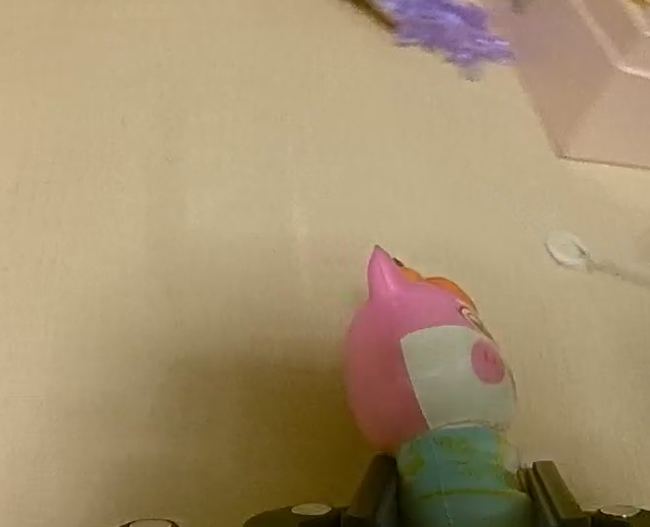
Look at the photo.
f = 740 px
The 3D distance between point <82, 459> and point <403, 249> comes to 12.0 cm.
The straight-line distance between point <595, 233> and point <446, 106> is 7.8 cm.
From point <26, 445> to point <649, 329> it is 20.7 cm.
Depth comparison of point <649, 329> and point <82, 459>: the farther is point <649, 329>.
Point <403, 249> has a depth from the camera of 23.8 cm.
